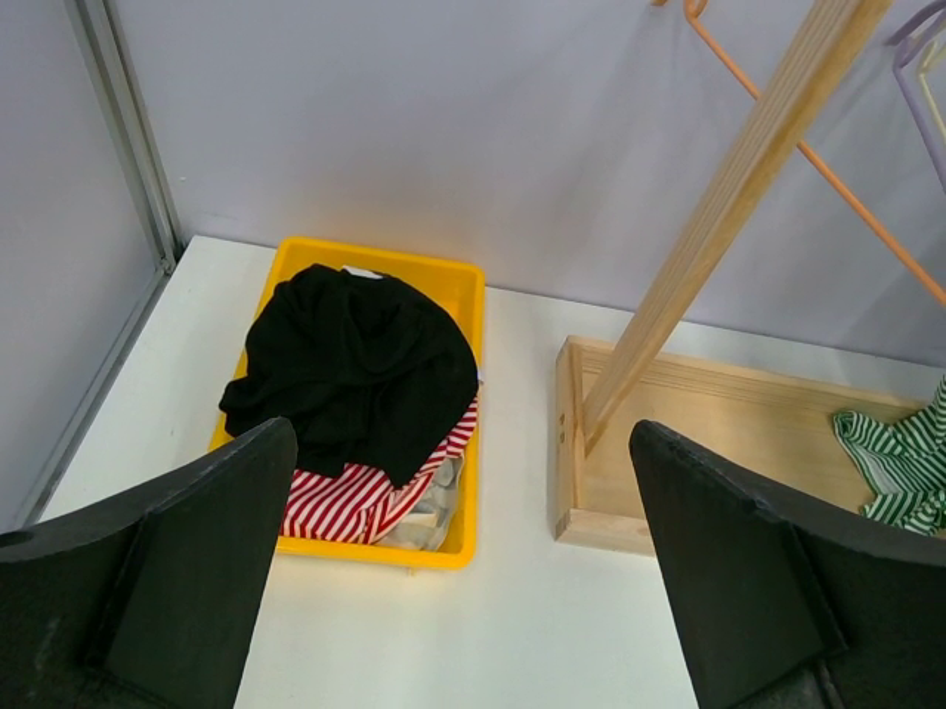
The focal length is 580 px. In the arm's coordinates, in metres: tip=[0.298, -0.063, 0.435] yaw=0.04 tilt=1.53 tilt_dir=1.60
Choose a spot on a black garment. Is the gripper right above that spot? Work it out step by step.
Black garment: pixel (356, 358)
Spot straight below the gripper: (375, 689)
Gap right in the image ≈ -0.048 m
Gap up in the image ≈ 0.205 m
Image right, in the arm's axes = (cos(yaw), sin(yaw)) = (cos(0.04), sin(0.04)) = (0.999, 0.040)
Image up, in the arm's axes = (-sin(yaw), cos(yaw)) = (-0.040, 0.999)
Move = gap right × image right + gap up × image up = -0.048 × (0.999, 0.040) + 0.205 × (-0.040, 0.999) = (-0.056, 0.203) m
Goal = tip + move = (0.298, -0.063) + (-0.056, 0.203) = (0.242, 0.140) m
Distance to move = √((-0.056)² + 0.203²) = 0.211 m
Lined up (within 0.02 m)? 0.211 ≥ 0.02, so no
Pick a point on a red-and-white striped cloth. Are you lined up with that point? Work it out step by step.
Red-and-white striped cloth: pixel (356, 508)
Spot straight below the gripper: (375, 689)
Gap right in the image ≈ -0.034 m
Gap up in the image ≈ 0.118 m
Image right, in the arm's axes = (cos(yaw), sin(yaw)) = (cos(0.04), sin(0.04)) = (0.999, 0.040)
Image up, in the arm's axes = (-sin(yaw), cos(yaw)) = (-0.040, 0.999)
Move = gap right × image right + gap up × image up = -0.034 × (0.999, 0.040) + 0.118 × (-0.040, 0.999) = (-0.039, 0.117) m
Goal = tip + move = (0.298, -0.063) + (-0.039, 0.117) = (0.259, 0.054) m
Distance to move = √((-0.039)² + 0.117²) = 0.123 m
Lined up (within 0.02 m)? 0.123 ≥ 0.02, so no
